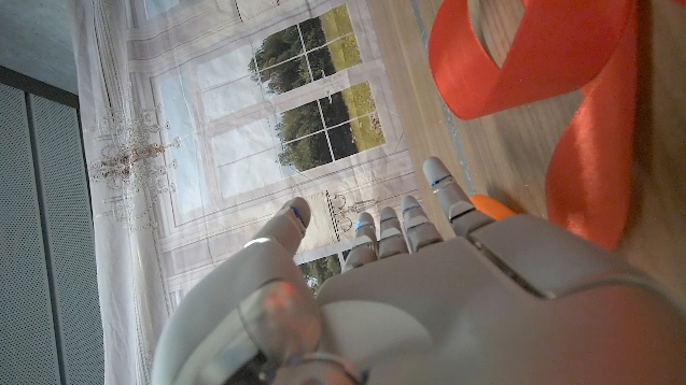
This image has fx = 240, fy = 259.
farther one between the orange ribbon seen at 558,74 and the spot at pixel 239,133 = spot at pixel 239,133
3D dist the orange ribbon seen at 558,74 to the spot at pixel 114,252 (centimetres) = 86
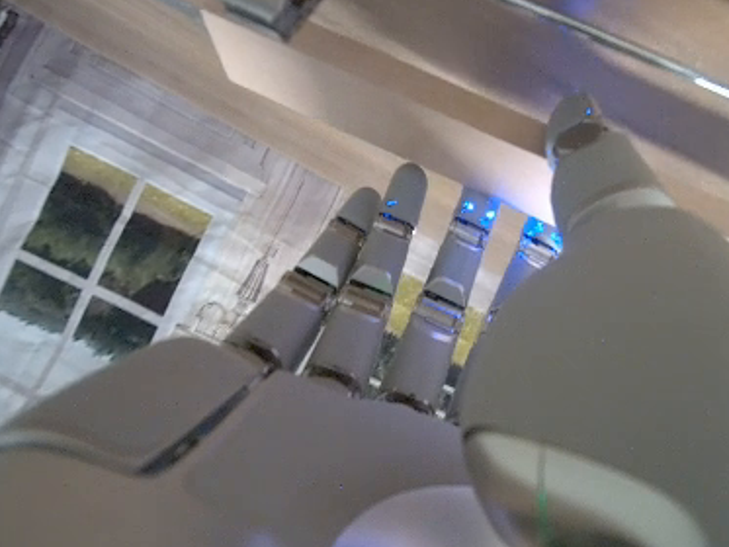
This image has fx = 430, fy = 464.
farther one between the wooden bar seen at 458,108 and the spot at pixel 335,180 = spot at pixel 335,180
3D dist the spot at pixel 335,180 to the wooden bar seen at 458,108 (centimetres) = 40
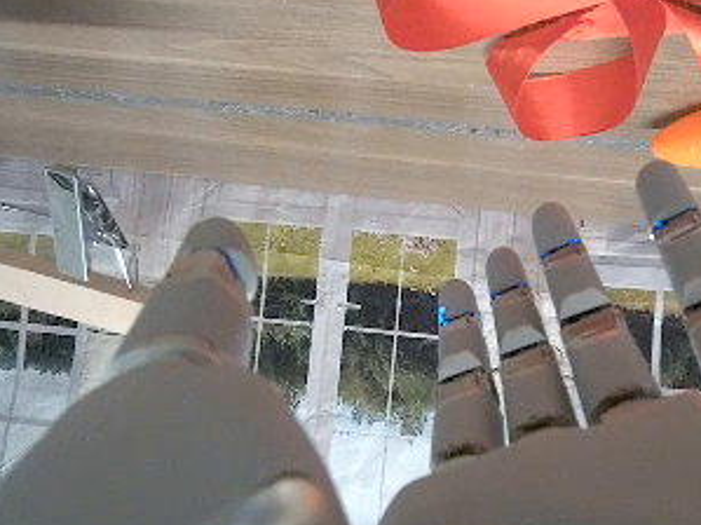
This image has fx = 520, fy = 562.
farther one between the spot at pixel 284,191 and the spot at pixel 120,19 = spot at pixel 284,191
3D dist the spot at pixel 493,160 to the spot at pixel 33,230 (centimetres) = 69
